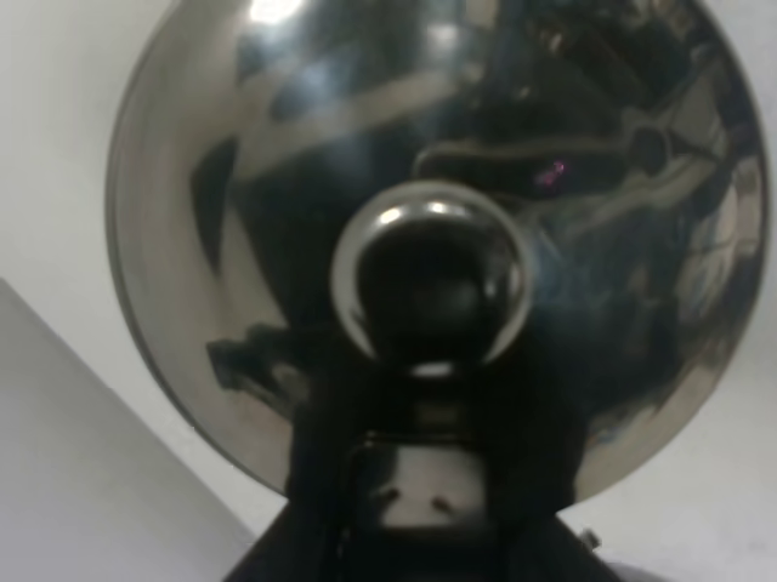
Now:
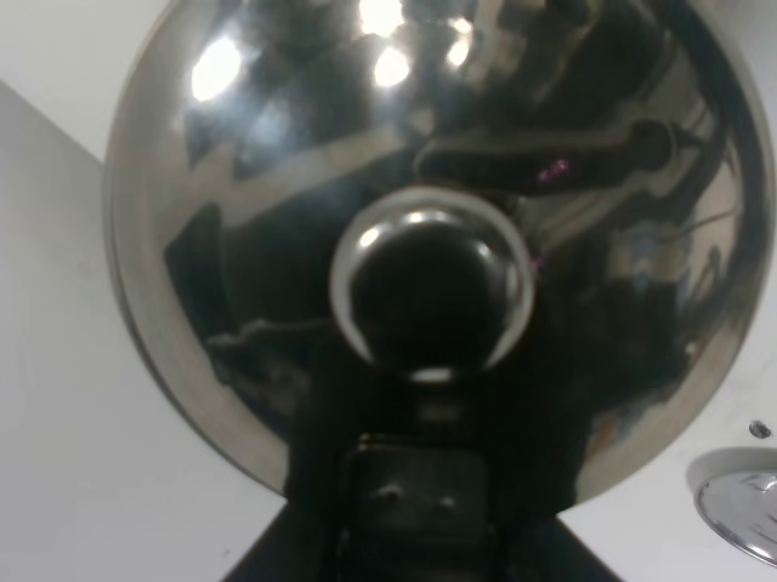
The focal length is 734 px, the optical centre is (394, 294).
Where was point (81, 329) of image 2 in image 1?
out of view
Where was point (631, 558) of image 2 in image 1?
out of view
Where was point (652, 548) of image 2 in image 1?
out of view
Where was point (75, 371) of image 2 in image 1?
out of view
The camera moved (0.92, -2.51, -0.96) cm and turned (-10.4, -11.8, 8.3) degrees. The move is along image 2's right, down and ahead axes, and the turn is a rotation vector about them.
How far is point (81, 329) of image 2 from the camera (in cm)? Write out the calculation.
Same point in image 1: out of view, so can't triangulate
Depth by eye: about 46.3 cm
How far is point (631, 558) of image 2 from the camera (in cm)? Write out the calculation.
Same point in image 1: out of view, so can't triangulate
Depth by eye: about 42.0 cm
